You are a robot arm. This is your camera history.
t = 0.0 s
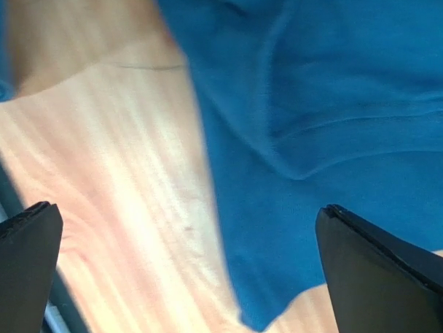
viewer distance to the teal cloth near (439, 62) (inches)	8.4
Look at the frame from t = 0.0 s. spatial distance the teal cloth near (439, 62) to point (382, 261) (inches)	5.6
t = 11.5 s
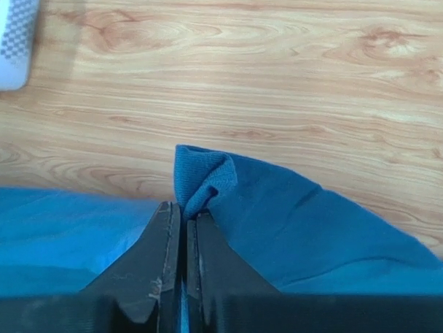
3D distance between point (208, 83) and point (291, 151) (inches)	4.7
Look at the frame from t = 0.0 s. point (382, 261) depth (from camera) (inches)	4.0
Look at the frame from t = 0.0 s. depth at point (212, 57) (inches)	7.9
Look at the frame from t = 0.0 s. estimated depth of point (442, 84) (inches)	8.5
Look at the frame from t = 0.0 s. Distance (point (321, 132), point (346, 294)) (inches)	4.3
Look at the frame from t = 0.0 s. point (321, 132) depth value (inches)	8.7
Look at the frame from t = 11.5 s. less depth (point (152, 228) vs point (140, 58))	point (152, 228)
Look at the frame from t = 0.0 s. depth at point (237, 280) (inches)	9.4
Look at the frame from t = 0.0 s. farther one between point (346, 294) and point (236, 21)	point (236, 21)
